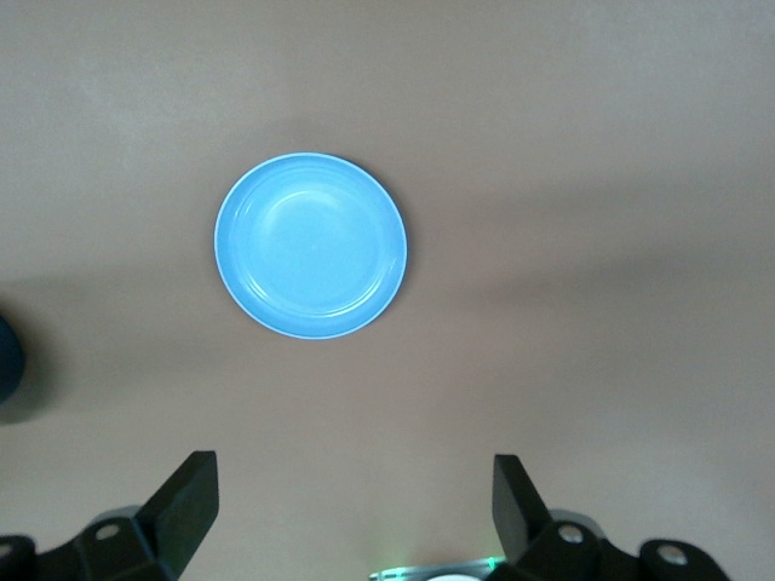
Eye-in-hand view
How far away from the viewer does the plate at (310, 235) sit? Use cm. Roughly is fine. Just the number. 51
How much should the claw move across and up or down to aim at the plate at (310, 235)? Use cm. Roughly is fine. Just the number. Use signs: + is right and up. -7, 8
